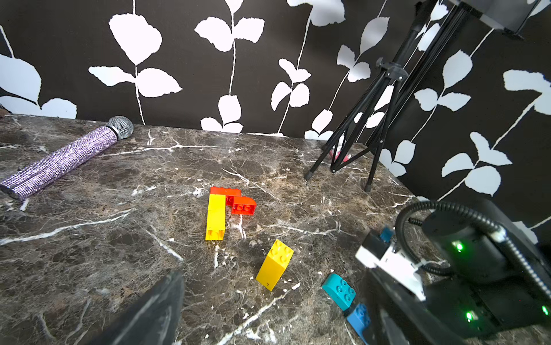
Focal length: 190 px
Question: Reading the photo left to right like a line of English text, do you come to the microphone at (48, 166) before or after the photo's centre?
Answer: before

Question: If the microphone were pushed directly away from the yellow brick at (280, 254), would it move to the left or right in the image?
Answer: left

